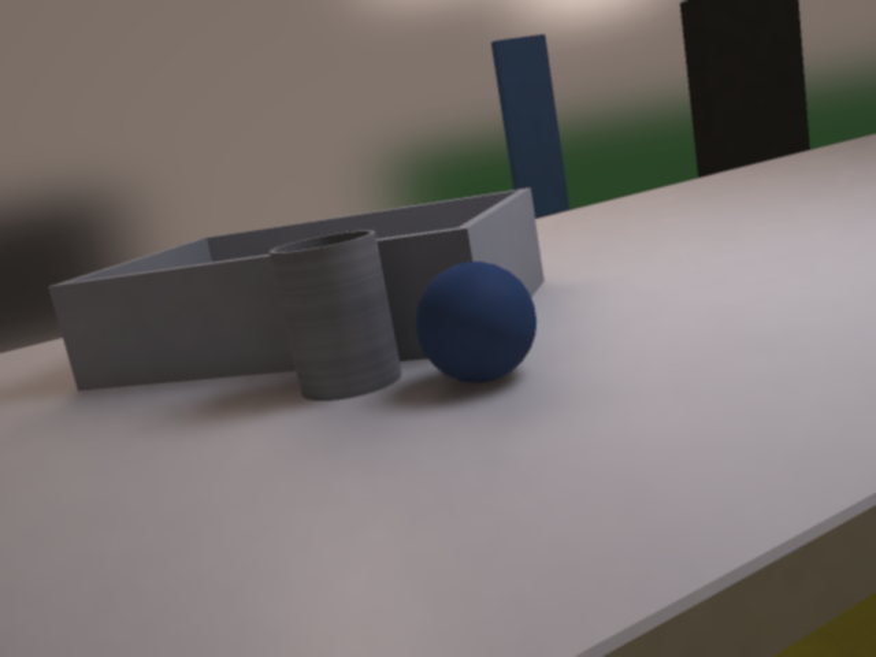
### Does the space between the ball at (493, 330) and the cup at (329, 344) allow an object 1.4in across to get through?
no

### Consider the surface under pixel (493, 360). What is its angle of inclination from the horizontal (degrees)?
62

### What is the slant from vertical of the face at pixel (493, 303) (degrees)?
26

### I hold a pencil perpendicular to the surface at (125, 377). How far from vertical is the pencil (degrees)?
90

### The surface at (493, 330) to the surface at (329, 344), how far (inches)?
3.4

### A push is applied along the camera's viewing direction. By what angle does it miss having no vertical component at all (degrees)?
13

